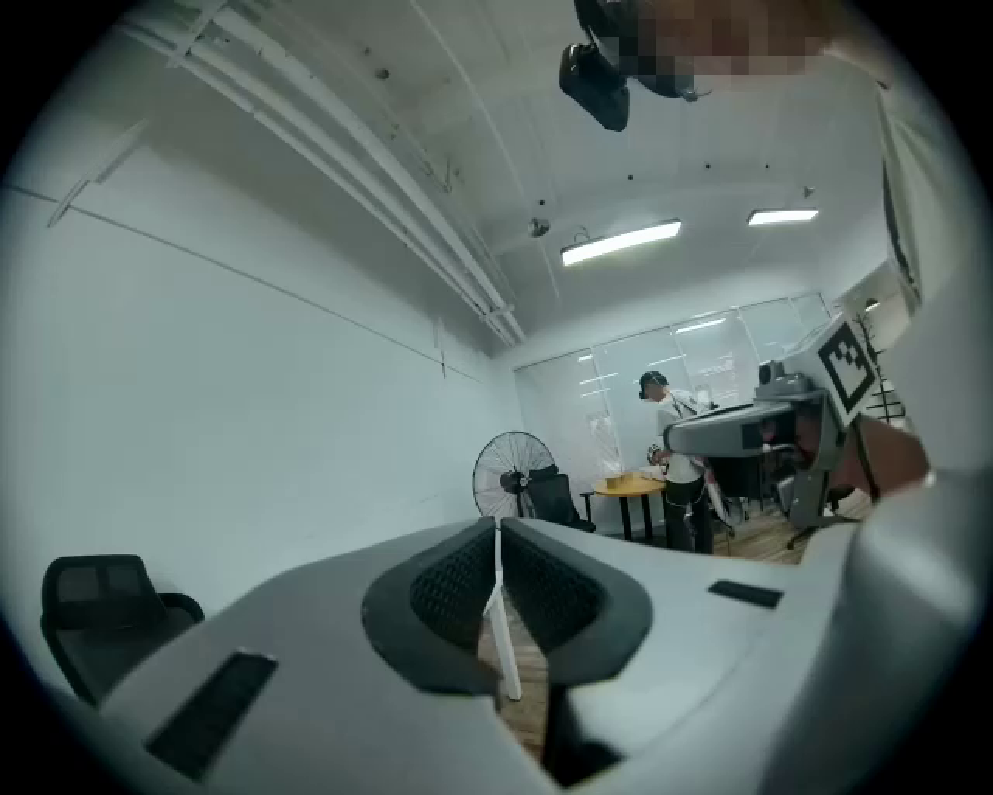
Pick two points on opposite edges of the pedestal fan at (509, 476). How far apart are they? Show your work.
Physical size ~ 44.5 cm
Edges: (478, 457), (527, 487)
Apparent size = sqrt((527 - 478)**2 + (487 - 457)**2) = 57 px
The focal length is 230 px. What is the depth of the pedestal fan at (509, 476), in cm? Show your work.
Distance from the camera = focal length * physical size / apparent size = 230 * 44.5 / 57 = 179.6 cm
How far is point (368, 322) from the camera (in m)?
1.33
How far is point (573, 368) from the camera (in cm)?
286.0
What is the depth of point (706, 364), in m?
2.20
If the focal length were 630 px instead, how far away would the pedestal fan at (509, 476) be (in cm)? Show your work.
Distance from the camera = focal length * physical size / apparent size = 630 * 44.5 / 57 = 491.8 cm
